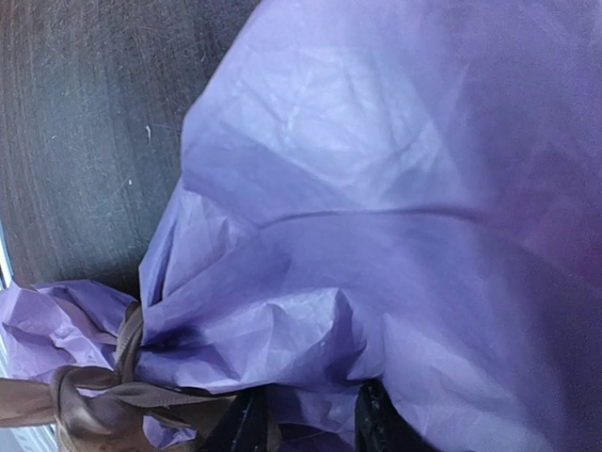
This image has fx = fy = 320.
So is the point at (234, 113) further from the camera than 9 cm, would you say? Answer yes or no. no
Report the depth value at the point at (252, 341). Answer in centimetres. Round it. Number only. 8
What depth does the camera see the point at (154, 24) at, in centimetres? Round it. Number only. 12
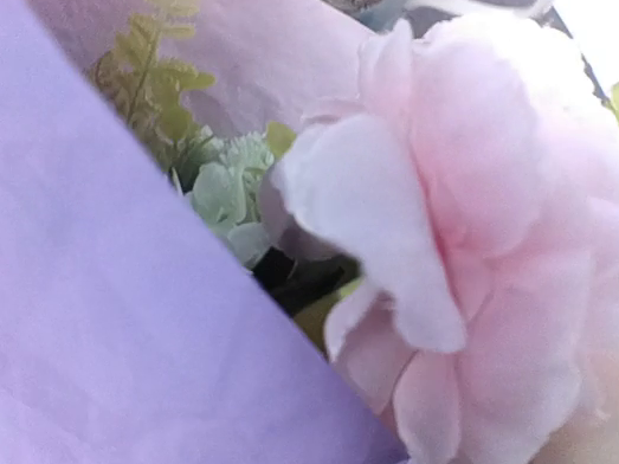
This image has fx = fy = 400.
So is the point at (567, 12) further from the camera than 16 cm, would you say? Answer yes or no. yes
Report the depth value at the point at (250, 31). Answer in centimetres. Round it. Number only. 21
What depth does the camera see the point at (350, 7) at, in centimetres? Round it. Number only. 20
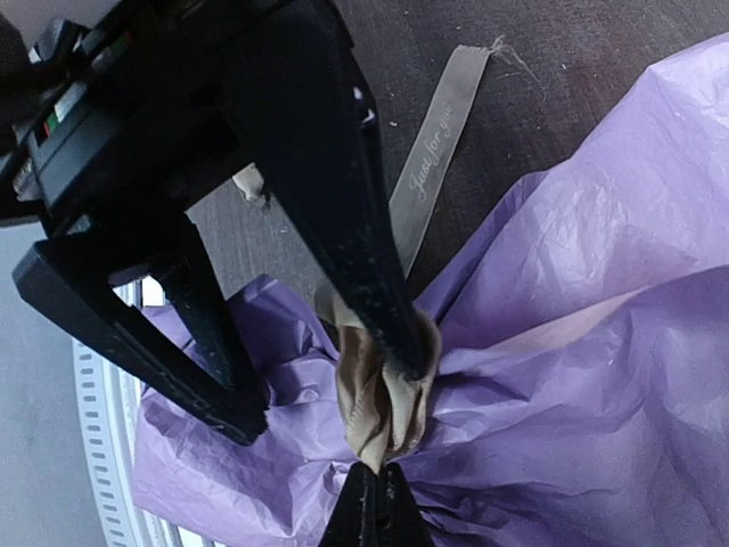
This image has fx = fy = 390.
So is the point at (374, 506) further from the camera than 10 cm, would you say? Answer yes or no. no
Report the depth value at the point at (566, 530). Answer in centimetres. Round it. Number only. 10
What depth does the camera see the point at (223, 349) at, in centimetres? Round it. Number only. 11
